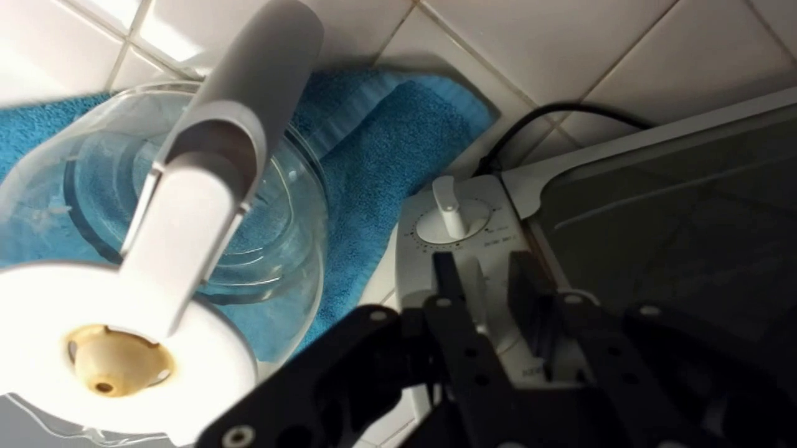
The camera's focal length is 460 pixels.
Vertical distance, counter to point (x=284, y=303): 108 millimeters
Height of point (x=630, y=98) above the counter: 0 millimeters
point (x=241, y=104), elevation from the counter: 132 millimeters
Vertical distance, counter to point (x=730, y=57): 0 millimeters
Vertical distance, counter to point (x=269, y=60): 105 millimeters
